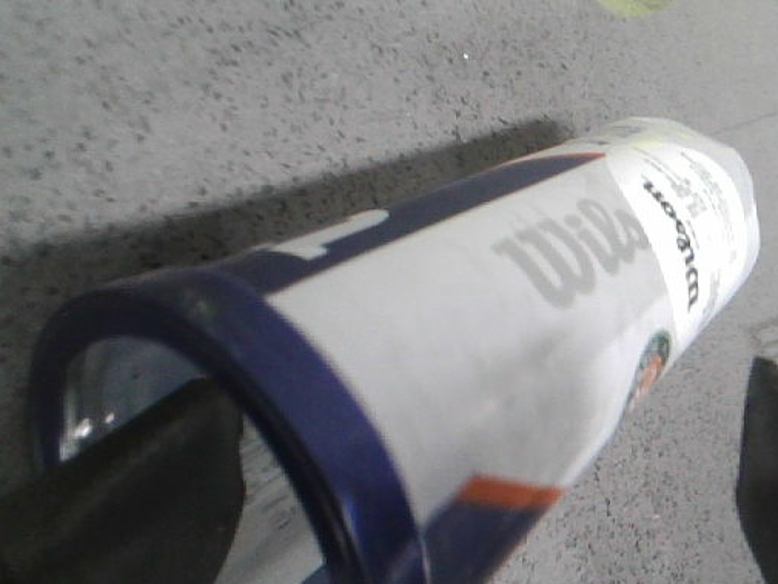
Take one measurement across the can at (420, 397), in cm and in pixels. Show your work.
Physical size ≈ 6.5 cm
Endpoints: (361, 212), (480, 583)
Size in pixels = √((480 − 361)² + (583 − 212)²) = 390 px
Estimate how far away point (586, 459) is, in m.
0.145
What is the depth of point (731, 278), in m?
0.221
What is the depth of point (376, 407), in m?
0.101
